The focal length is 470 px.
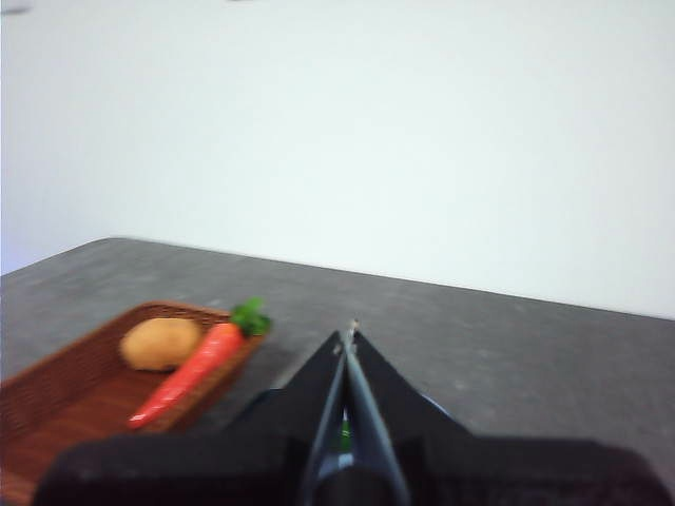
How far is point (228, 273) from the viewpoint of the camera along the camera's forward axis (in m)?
0.882

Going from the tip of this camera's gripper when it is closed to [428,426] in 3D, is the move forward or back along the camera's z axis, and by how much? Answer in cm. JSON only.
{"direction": "back", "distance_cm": 4.1}

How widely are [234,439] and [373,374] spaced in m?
0.048

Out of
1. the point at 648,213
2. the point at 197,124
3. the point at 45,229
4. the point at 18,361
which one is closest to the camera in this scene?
the point at 18,361

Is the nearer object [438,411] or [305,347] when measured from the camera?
[438,411]

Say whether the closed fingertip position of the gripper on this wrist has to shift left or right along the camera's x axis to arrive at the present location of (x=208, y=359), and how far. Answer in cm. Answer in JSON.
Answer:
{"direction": "left", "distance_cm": 14.8}

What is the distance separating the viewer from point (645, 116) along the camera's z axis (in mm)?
633

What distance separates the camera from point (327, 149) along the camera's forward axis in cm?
81.7

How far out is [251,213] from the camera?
3.026ft

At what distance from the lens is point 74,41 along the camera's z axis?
3.032 feet

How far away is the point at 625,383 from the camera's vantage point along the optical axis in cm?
56.3

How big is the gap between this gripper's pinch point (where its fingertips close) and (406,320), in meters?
0.595

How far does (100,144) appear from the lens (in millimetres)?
992

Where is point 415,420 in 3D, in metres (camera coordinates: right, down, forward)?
(0.012, 0.030, 0.084)

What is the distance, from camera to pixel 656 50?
1.981 feet

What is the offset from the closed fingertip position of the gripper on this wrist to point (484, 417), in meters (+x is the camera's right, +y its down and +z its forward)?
(0.147, 0.148, 0.387)

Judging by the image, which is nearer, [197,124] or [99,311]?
[99,311]

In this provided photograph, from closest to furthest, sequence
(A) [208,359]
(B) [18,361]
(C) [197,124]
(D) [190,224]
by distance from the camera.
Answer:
1. (A) [208,359]
2. (B) [18,361]
3. (C) [197,124]
4. (D) [190,224]

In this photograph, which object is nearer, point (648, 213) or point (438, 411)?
point (438, 411)

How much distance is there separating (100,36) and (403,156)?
62.2cm

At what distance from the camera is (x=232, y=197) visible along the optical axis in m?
0.927

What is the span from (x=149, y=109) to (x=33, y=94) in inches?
11.80

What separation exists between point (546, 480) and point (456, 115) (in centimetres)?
72.2

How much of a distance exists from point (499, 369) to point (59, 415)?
497mm

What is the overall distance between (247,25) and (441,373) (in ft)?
2.069

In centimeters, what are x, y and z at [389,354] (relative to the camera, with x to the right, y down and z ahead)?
(5.7, 13.5, 62.1)

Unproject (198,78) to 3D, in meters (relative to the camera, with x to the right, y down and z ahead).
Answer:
(-0.264, -0.311, 0.858)
